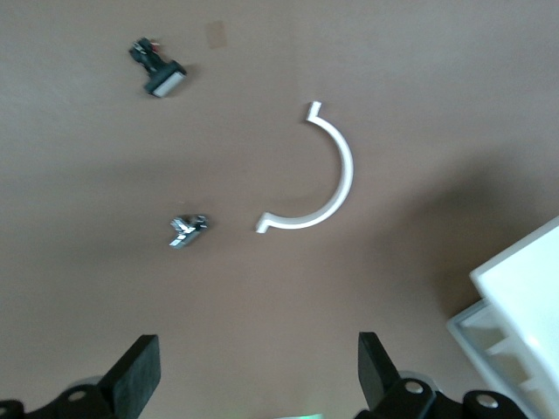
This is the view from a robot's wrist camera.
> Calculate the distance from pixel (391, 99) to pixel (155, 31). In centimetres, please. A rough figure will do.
32 centimeters
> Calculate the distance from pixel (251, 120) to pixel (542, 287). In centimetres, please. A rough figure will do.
37 centimeters
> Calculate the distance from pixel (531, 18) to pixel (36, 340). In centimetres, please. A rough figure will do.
85 centimeters
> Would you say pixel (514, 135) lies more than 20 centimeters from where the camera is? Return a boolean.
true
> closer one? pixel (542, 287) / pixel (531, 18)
pixel (542, 287)
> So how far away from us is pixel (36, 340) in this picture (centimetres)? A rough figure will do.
54 centimeters
